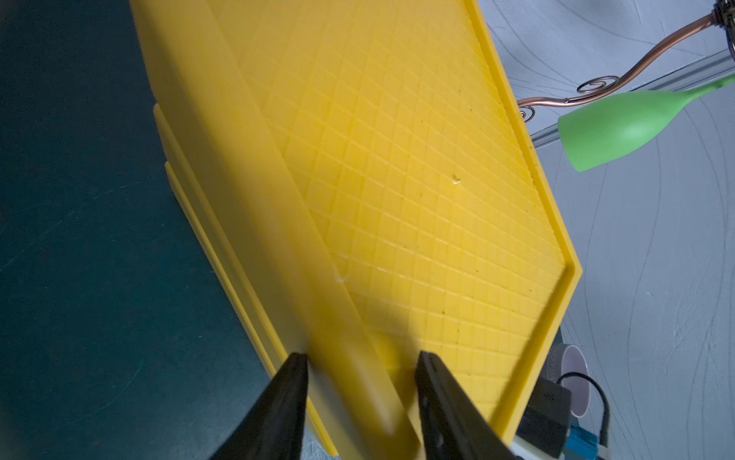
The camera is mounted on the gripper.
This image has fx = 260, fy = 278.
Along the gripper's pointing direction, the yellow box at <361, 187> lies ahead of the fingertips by 2.8 cm.
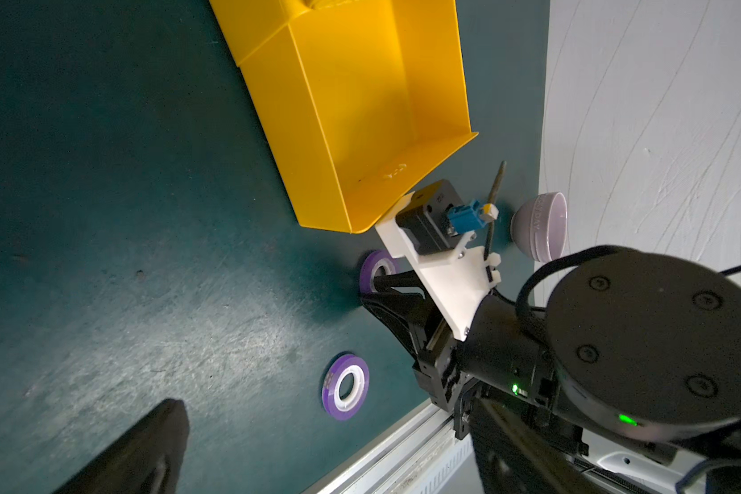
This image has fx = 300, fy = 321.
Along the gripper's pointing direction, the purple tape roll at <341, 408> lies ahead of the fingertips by 11.9 cm.
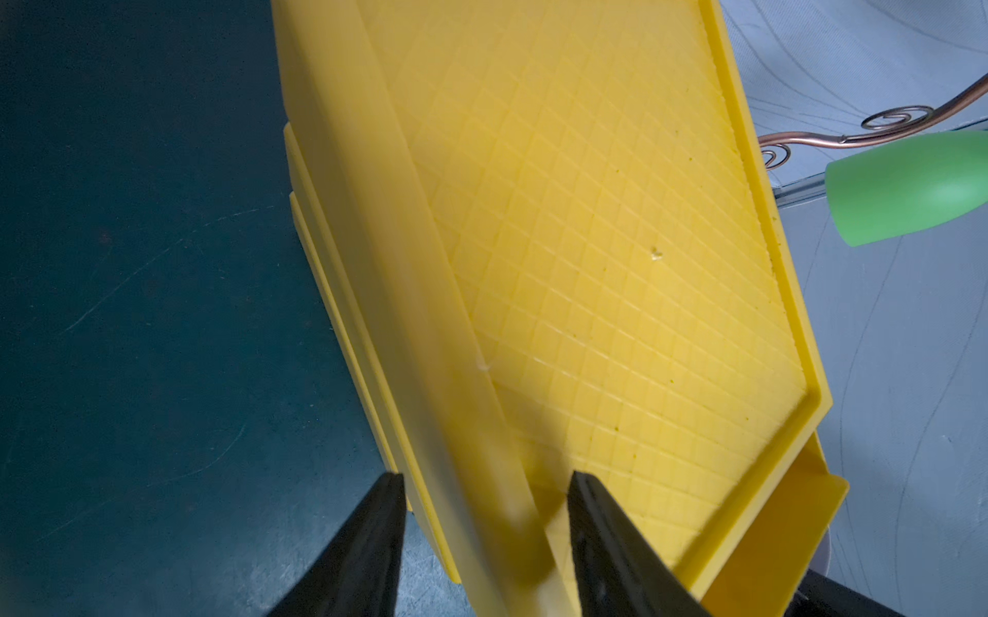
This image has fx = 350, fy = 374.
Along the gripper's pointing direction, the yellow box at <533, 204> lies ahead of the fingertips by 3.6 cm.
